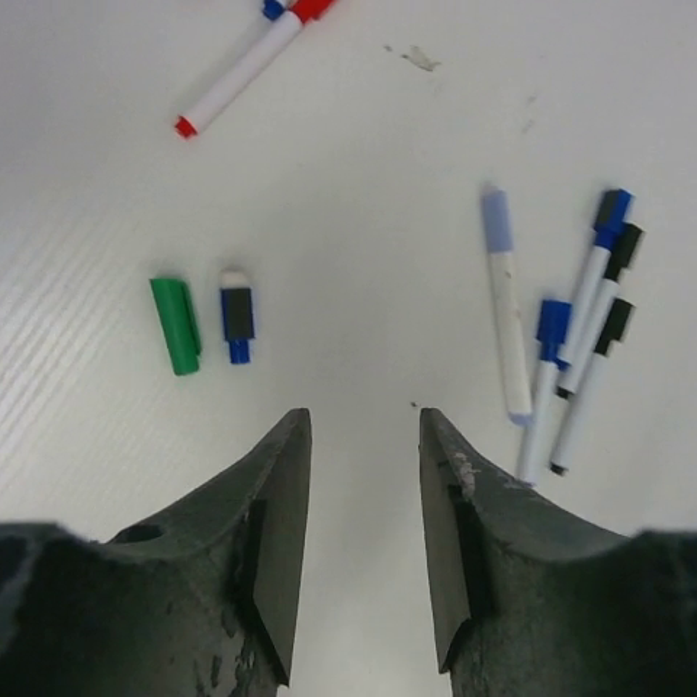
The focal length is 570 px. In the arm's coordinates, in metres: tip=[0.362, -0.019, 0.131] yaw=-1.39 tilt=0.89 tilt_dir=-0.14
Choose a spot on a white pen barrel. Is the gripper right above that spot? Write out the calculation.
White pen barrel: pixel (516, 381)
Going straight down, the gripper lands at: (273, 379)
Gap right in the image ≈ 0.128 m
Gap up in the image ≈ -0.005 m
Image right, in the arm's axes = (cos(yaw), sin(yaw)) = (cos(-1.39), sin(-1.39)) = (0.180, -0.984)
Image up, in the arm's axes = (-sin(yaw), cos(yaw)) = (0.984, 0.180)
Move = gap right × image right + gap up × image up = 0.128 × (0.180, -0.984) + (-0.005) × (0.984, 0.180) = (0.018, -0.127) m
New position = tip + move = (0.362, -0.019) + (0.018, -0.127) = (0.380, -0.146) m
Length of the move = √(0.018² + (-0.127)²) = 0.128 m
Lined up (within 0.02 m)? 0.128 ≥ 0.02, so no
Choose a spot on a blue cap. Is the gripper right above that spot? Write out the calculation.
Blue cap: pixel (555, 312)
Going straight down, the gripper lands at: (273, 379)
Gap right in the image ≈ 0.148 m
Gap up in the image ≈ 0.031 m
Image right, in the arm's axes = (cos(yaw), sin(yaw)) = (cos(-1.39), sin(-1.39)) = (0.180, -0.984)
Image up, in the arm's axes = (-sin(yaw), cos(yaw)) = (0.984, 0.180)
Move = gap right × image right + gap up × image up = 0.148 × (0.180, -0.984) + 0.031 × (0.984, 0.180) = (0.057, -0.140) m
New position = tip + move = (0.362, -0.019) + (0.057, -0.140) = (0.419, -0.159) m
Length of the move = √(0.057² + (-0.140)²) = 0.151 m
Lined up (within 0.02 m)? 0.151 ≥ 0.02, so no
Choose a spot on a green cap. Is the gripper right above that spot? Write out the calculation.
Green cap: pixel (170, 291)
Going straight down, the gripper lands at: (273, 379)
Gap right in the image ≈ -0.044 m
Gap up in the image ≈ 0.039 m
Image right, in the arm's axes = (cos(yaw), sin(yaw)) = (cos(-1.39), sin(-1.39)) = (0.180, -0.984)
Image up, in the arm's axes = (-sin(yaw), cos(yaw)) = (0.984, 0.180)
Move = gap right × image right + gap up × image up = -0.044 × (0.180, -0.984) + 0.039 × (0.984, 0.180) = (0.030, 0.050) m
New position = tip + move = (0.362, -0.019) + (0.030, 0.050) = (0.392, 0.031) m
Length of the move = √(0.030² + 0.050²) = 0.058 m
Lined up (within 0.02 m)? 0.058 ≥ 0.02, so no
